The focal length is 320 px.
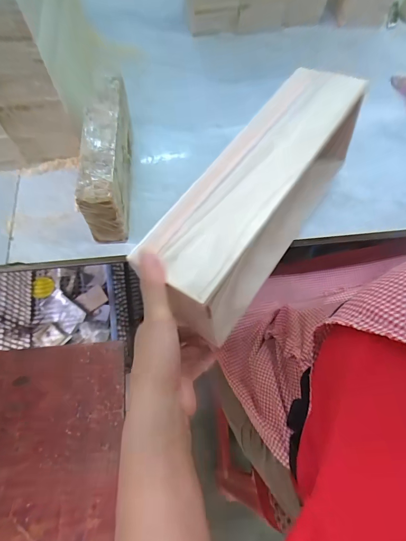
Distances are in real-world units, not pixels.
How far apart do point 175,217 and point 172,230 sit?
16 mm

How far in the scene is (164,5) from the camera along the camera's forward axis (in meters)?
0.621

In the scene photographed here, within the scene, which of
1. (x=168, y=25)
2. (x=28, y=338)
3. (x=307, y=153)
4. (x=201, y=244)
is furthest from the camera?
(x=28, y=338)

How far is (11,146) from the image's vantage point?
0.453 metres

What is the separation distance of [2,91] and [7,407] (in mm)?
502

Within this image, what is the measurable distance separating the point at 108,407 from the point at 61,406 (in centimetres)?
8.3

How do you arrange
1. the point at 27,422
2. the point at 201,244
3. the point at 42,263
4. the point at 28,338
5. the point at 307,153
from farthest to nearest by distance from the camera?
the point at 28,338
the point at 27,422
the point at 42,263
the point at 307,153
the point at 201,244

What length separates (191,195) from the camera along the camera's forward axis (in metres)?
0.323

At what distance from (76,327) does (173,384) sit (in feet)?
2.859

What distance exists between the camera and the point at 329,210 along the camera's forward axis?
0.459 metres

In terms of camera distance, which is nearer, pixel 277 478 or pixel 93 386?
pixel 277 478

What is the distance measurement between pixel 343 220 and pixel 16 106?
1.530 feet

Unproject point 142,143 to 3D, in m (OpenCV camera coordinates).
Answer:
(-0.093, -0.198, 0.491)

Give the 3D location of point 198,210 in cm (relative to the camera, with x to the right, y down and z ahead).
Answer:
(-0.4, -5.9, 31.1)

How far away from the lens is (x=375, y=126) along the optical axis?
1.761 ft

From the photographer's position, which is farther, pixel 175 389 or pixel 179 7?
pixel 179 7

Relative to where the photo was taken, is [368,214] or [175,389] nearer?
[175,389]

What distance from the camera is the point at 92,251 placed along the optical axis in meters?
0.431

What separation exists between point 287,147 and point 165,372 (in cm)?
26.3

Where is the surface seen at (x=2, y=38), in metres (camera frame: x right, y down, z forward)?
(-0.209, -0.242, 0.330)

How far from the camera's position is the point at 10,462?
21.06 inches

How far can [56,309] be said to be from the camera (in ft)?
3.529

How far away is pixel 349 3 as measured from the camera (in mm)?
627
